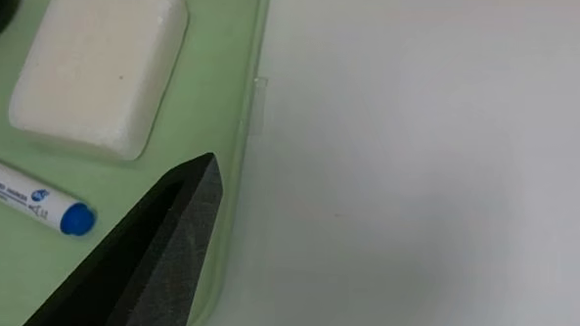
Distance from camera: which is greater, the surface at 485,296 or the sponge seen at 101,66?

the sponge seen at 101,66

